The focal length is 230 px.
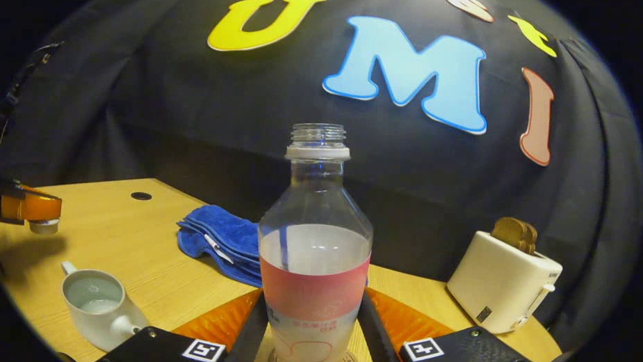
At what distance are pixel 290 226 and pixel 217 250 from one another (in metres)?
0.241

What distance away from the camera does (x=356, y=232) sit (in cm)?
9.5

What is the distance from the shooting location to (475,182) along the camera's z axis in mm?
395

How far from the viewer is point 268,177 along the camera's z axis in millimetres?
491

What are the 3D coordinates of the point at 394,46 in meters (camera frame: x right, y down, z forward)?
(0.178, -0.369, 0.426)

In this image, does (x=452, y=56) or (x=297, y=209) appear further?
(x=452, y=56)

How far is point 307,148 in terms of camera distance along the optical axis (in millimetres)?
92

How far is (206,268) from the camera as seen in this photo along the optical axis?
262 millimetres

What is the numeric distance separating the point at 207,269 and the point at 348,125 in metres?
0.394

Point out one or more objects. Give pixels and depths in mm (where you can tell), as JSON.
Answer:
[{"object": "upright bottle", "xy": [313, 266], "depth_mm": 85}, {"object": "teapot", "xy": [99, 302]}]

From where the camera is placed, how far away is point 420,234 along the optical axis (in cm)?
42.0

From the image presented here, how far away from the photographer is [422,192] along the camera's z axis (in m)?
0.420

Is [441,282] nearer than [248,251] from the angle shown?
No

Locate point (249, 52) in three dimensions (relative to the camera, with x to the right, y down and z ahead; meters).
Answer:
(-0.188, -0.403, 0.493)

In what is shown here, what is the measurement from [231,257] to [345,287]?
0.779 ft

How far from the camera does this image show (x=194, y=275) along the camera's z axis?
236mm

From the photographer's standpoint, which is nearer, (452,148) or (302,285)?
(302,285)

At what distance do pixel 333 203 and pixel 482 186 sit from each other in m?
0.453
